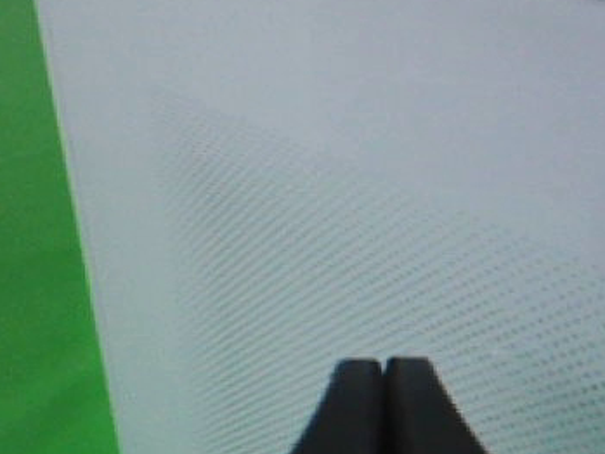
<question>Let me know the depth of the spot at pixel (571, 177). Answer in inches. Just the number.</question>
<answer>4.7</answer>
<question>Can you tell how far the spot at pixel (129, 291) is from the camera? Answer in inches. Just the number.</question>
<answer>9.1</answer>
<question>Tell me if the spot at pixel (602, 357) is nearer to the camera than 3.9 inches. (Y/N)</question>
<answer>N</answer>
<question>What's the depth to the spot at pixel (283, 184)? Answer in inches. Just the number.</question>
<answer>6.5</answer>
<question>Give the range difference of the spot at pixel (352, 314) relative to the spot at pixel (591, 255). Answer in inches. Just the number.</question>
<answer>1.8</answer>
